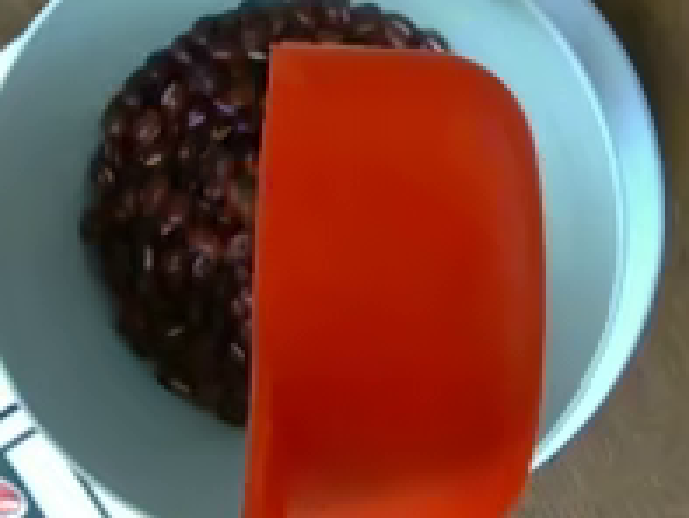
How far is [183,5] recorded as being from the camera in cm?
23.2

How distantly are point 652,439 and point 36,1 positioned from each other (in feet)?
0.632

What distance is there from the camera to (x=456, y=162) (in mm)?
113

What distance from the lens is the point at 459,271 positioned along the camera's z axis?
0.356ft

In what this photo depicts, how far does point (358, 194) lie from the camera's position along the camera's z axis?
0.108 m

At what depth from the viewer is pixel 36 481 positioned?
0.281m

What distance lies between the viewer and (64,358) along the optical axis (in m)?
0.228

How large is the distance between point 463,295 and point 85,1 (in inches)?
4.97

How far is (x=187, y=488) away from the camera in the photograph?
225 mm

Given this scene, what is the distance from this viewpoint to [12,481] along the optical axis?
0.282 metres

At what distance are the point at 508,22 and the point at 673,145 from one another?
89 mm

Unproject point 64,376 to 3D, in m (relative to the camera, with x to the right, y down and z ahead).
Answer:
(-0.056, 0.023, 0.225)

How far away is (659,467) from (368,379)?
208mm

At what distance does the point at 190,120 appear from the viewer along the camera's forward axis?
24.2 cm

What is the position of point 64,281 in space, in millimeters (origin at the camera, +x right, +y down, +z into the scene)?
(-60, 5, 237)

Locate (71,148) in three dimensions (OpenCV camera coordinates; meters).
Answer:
(-0.058, -0.023, 0.237)

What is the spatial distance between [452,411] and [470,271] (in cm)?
1.3
